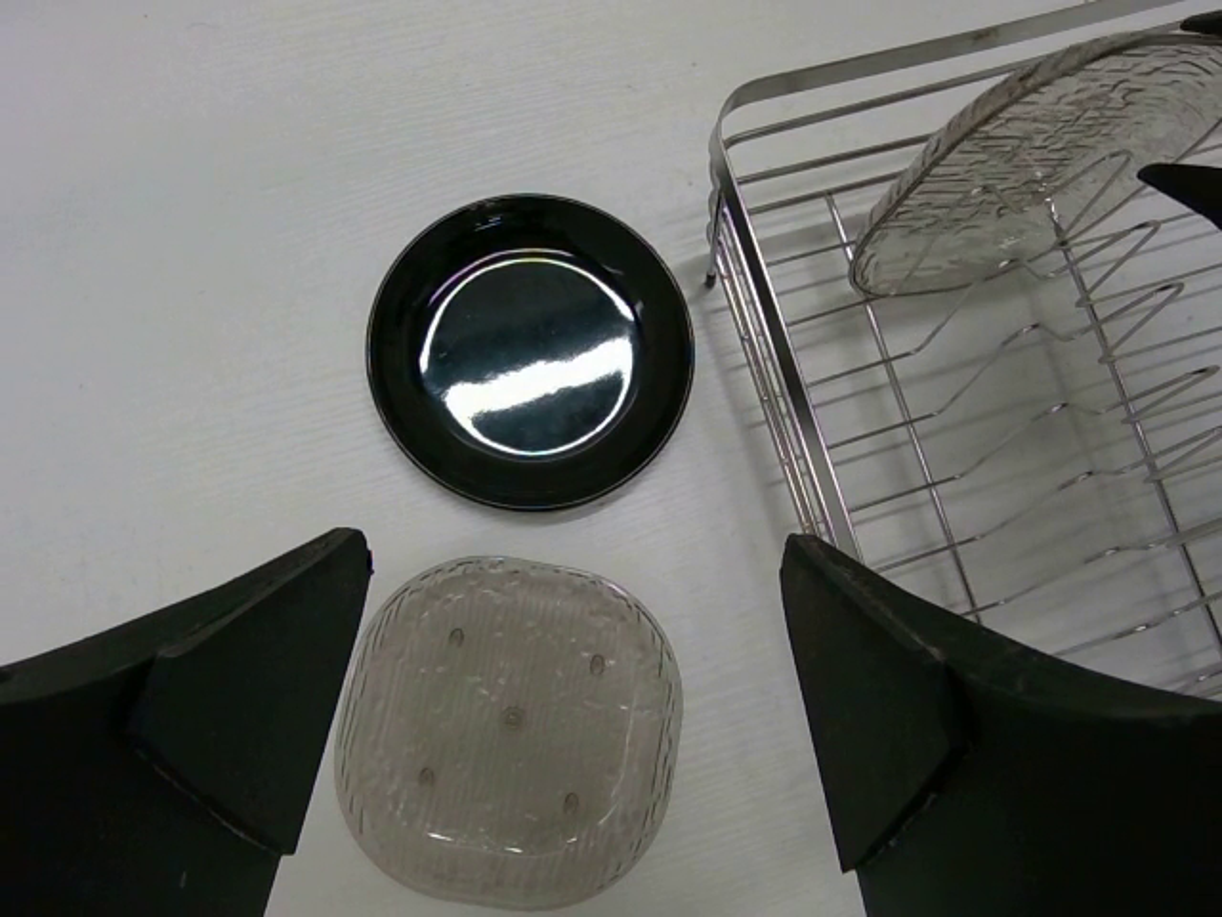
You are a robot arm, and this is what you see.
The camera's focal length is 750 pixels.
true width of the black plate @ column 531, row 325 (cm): 14.9
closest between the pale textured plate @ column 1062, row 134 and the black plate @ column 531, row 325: pale textured plate
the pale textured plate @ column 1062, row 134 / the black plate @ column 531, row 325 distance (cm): 22.8
